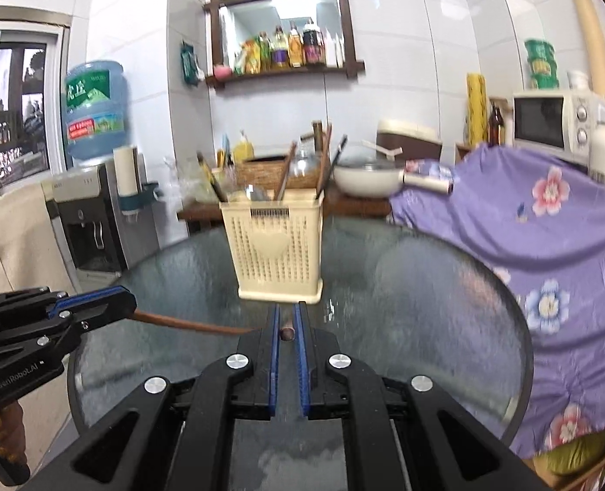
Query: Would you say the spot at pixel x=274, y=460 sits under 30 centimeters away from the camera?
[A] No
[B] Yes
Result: B
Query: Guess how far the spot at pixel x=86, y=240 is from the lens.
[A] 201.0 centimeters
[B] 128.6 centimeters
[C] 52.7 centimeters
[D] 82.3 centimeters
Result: D
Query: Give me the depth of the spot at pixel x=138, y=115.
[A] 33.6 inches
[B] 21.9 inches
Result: A
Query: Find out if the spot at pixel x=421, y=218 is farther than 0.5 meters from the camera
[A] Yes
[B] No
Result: A
